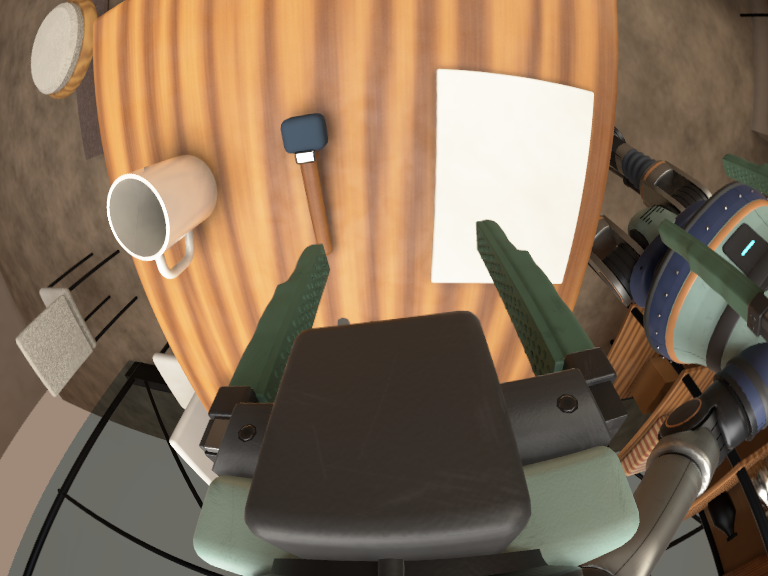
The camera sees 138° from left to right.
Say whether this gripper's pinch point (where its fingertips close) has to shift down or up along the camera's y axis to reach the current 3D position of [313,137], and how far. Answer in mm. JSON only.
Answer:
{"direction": "up", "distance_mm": 108}

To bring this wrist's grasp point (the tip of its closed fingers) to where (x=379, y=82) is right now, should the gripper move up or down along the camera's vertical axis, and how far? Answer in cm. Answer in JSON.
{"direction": "up", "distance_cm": 16.3}

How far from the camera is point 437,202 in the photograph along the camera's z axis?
0.975 ft

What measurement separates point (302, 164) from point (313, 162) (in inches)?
0.44

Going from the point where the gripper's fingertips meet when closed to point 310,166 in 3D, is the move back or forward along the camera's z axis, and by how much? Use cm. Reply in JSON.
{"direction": "forward", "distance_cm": 10.3}

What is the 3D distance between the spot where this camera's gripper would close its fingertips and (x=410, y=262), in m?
0.176

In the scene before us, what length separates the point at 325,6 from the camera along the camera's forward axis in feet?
0.675

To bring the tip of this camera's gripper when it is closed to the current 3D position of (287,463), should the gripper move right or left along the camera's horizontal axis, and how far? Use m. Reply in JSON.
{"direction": "left", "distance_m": 0.020}

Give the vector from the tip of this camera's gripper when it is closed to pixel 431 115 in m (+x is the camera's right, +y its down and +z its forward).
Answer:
(0.035, -0.135, 0.093)

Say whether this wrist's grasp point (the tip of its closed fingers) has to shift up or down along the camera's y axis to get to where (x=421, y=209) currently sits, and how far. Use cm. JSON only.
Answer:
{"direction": "up", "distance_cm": 5.6}

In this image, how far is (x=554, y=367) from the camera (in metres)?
0.075

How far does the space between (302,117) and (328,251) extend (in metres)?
0.139

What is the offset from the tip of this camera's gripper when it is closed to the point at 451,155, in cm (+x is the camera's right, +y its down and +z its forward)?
(5.3, -10.0, 10.5)

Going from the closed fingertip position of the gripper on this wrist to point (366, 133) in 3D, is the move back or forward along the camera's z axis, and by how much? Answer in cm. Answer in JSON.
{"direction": "forward", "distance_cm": 10.6}

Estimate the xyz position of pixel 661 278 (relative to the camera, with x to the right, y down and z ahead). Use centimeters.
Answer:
(44.8, -1.5, 37.8)

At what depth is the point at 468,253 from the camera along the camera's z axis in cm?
32.4

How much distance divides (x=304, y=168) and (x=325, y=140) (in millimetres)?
32

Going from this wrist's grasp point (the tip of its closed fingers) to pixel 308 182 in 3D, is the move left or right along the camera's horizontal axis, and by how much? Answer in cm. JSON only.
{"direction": "left", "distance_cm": 7.9}

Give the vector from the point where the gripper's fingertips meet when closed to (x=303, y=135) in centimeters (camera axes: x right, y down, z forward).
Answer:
(-7.9, -11.0, 8.3)

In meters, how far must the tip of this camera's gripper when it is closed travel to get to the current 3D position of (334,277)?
0.201
